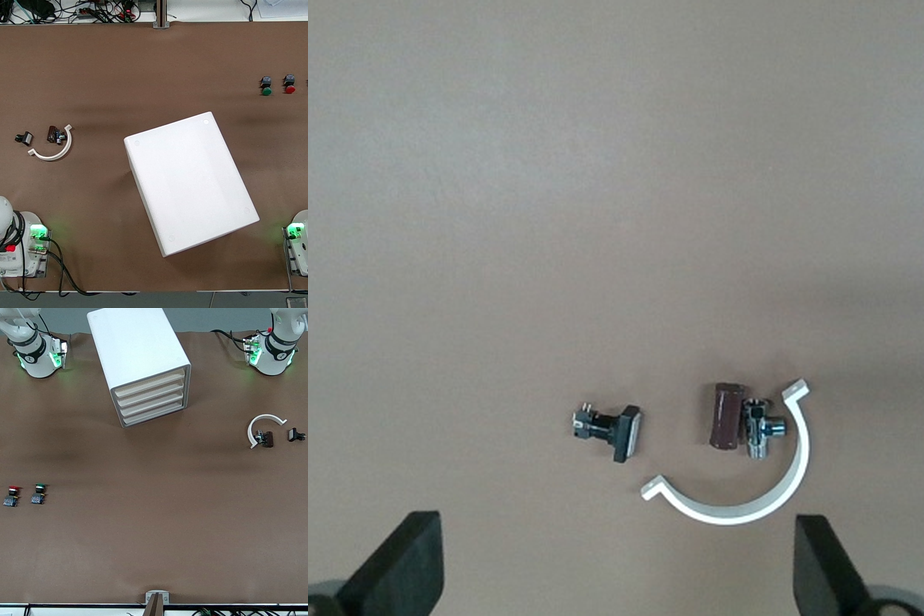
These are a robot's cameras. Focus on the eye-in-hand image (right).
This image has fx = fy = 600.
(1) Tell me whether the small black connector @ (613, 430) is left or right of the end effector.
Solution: left
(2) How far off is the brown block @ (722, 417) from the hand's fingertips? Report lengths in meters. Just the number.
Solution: 0.43
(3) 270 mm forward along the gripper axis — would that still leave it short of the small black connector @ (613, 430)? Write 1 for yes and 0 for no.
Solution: 1
